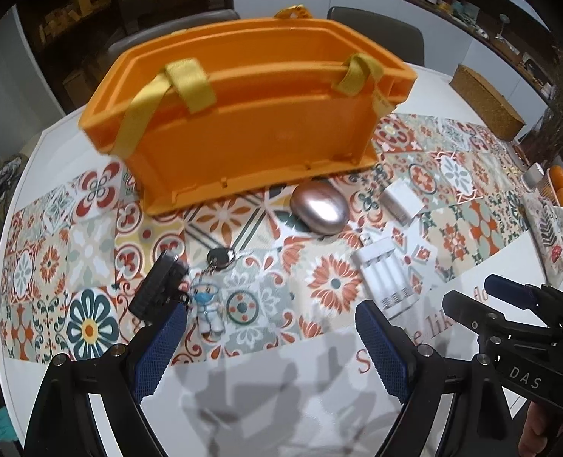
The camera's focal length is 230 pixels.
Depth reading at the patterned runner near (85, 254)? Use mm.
213 millimeters

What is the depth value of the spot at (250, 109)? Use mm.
158 millimeters

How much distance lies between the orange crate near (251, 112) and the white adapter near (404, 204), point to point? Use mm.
188 millimeters

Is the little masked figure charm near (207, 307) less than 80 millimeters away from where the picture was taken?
No

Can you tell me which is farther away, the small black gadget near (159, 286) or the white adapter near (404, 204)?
The white adapter

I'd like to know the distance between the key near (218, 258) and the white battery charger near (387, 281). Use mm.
168 millimeters

